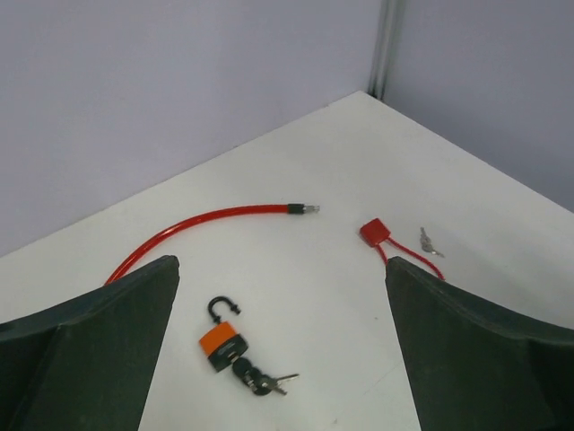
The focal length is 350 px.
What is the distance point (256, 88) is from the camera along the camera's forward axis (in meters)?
0.612

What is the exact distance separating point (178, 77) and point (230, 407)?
44.7cm

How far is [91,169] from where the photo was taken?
0.518 meters

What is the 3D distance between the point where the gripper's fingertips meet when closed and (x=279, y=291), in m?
0.324

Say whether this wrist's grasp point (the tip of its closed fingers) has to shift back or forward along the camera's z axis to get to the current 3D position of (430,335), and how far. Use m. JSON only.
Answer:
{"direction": "back", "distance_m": 0.044}

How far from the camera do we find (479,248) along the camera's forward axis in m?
0.499

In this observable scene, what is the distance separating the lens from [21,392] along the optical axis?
6.3 cm

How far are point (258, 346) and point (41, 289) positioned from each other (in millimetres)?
314

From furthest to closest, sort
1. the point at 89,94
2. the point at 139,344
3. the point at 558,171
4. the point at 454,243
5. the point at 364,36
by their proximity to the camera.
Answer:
the point at 364,36, the point at 558,171, the point at 454,243, the point at 89,94, the point at 139,344

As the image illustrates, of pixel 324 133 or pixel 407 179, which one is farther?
pixel 324 133

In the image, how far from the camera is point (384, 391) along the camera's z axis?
1.250 feet

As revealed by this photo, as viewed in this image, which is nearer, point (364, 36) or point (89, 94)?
point (89, 94)

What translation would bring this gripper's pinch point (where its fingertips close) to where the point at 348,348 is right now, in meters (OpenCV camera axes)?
(0.074, 0.133, 0.263)

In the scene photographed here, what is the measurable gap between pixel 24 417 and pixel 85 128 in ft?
1.636

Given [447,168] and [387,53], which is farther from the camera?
[387,53]

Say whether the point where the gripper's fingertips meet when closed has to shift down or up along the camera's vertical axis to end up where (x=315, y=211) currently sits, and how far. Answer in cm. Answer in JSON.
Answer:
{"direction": "up", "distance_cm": 3.3}

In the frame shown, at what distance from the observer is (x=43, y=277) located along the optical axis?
1.599ft

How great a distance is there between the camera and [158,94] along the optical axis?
20.06 inches

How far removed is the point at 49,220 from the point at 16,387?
0.563 meters

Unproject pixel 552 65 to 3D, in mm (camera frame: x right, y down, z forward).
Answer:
(394, -232, 515)

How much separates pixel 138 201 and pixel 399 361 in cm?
46.1

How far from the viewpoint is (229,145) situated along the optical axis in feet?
2.138

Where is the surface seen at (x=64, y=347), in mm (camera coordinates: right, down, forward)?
(-48, 27, 74)

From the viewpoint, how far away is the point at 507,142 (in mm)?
623

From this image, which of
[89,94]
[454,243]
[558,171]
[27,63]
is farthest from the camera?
[558,171]

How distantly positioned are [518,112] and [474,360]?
0.648 metres

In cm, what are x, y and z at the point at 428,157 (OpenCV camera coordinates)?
(25.2, -11.4, 63.0)
